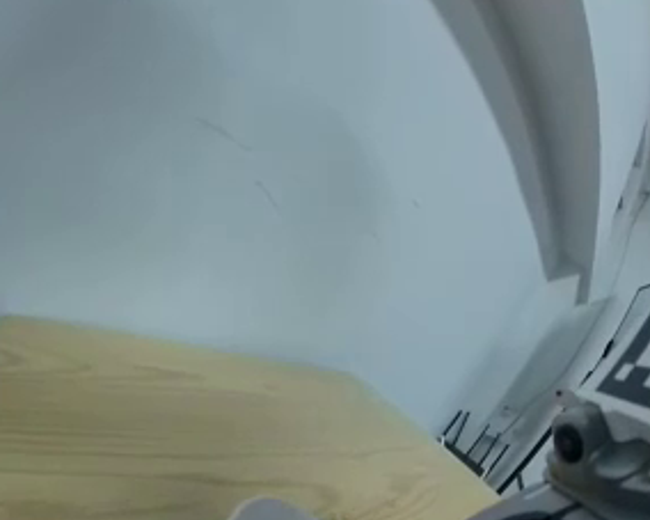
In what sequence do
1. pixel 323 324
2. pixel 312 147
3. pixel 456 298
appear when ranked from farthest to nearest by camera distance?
pixel 456 298 → pixel 323 324 → pixel 312 147

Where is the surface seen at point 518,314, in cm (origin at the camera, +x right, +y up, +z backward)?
(61.1, -13.9, -109.4)

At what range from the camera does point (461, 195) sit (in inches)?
25.67

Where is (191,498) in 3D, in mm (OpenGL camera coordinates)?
(-75, -141, -163)

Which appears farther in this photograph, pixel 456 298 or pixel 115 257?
pixel 456 298

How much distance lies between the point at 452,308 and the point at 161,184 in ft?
2.110

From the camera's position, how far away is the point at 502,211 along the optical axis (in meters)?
0.783

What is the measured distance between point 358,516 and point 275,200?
32.3cm

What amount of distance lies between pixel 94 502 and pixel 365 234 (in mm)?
455

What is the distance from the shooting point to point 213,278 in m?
0.370

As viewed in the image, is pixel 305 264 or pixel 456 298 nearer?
pixel 305 264

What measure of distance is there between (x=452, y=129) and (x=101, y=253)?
527 millimetres

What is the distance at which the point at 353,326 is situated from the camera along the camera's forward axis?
562 mm

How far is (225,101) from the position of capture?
32.5 cm

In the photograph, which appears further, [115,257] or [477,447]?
[477,447]

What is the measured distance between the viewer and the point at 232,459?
8.65 inches

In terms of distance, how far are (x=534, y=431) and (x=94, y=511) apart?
5.591 ft

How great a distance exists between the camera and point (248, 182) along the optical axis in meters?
0.366

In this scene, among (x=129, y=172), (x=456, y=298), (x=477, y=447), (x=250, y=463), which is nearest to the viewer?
(x=250, y=463)

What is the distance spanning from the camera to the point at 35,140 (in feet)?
0.719

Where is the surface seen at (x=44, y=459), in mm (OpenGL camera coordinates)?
(-151, -103, -125)

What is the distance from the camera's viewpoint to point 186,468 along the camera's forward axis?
0.185 m

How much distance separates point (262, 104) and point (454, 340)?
0.693 metres
